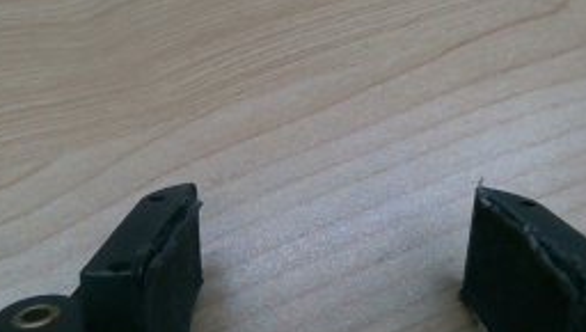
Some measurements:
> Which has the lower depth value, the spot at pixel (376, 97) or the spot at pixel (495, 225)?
The spot at pixel (495, 225) is nearer the lens.
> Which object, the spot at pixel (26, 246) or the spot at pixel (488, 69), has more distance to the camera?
The spot at pixel (488, 69) sits farther back.
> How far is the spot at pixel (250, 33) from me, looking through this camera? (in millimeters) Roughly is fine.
148mm or so.
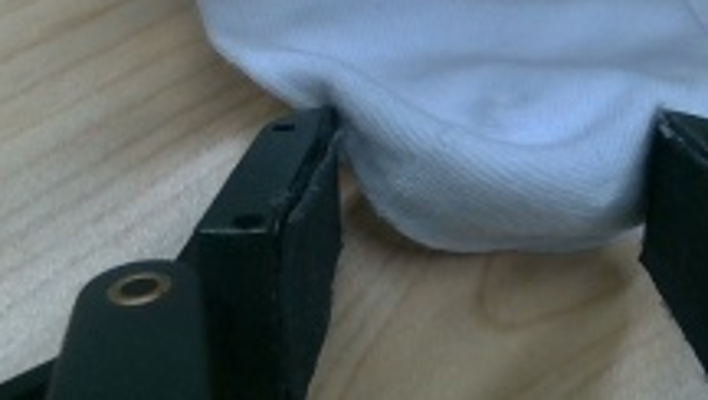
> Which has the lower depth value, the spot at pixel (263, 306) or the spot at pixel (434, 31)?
The spot at pixel (263, 306) is nearer the lens.
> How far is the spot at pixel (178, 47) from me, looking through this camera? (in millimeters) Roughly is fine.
123mm or so.
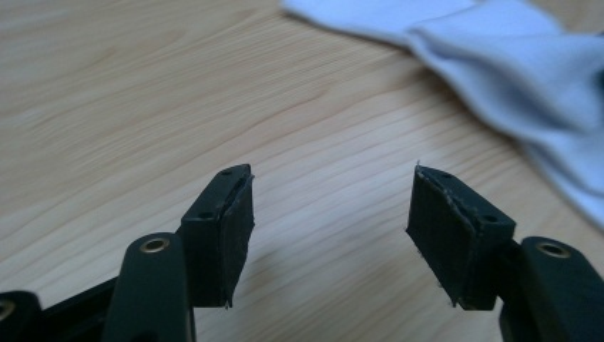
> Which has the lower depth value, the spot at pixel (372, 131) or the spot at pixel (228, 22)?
The spot at pixel (372, 131) is nearer the lens.
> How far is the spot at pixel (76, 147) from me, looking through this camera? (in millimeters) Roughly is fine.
144mm or so.
